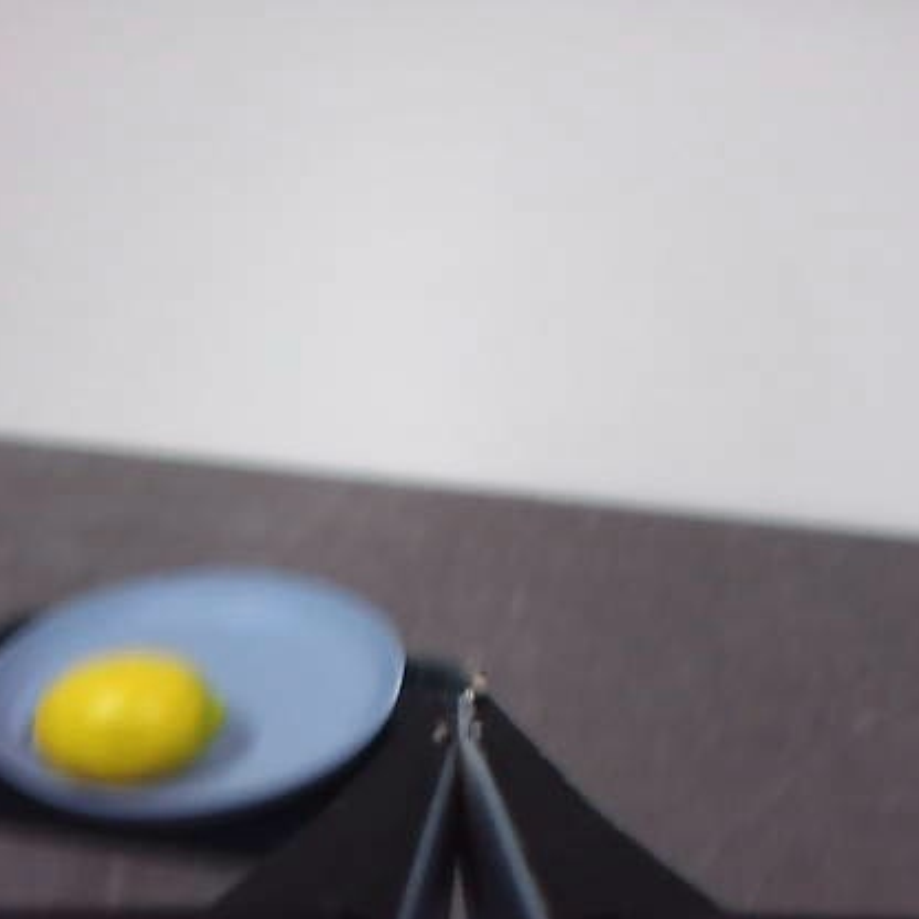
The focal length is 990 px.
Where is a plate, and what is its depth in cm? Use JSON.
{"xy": [312, 666], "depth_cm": 52.8}
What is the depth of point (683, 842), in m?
0.438
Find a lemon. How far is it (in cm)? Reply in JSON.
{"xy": [127, 712], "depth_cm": 41.6}
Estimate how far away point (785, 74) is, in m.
0.674
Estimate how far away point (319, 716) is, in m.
0.492
